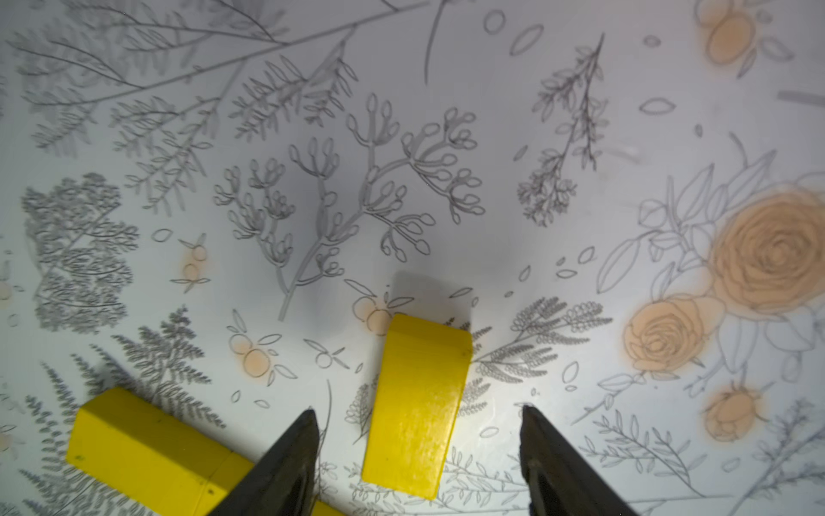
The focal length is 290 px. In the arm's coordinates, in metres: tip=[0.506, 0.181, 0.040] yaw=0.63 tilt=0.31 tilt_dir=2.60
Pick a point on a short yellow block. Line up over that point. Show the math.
Short yellow block: at (422, 357)
Going straight down, the gripper lands at: (421, 405)
Gap right in the picture ≈ 0.000 m
Gap up in the picture ≈ 0.019 m
Picture right, in the arm's axes = (cos(yaw), sin(yaw)) = (cos(0.63), sin(0.63)) = (0.808, 0.589)
Picture up, in the arm's axes = (-sin(yaw), cos(yaw)) = (-0.589, 0.808)
Move = gap right × picture right + gap up × picture up = 0.000 × (0.808, 0.589) + 0.019 × (-0.589, 0.808) = (-0.011, 0.015) m
Target = tip + move = (0.506, 0.181) + (-0.011, 0.015) = (0.495, 0.196) m
Distance to move = √((-0.011)² + 0.015²) = 0.019 m
Already lined up (within 0.02 m)? 0.019 < 0.02, so yes
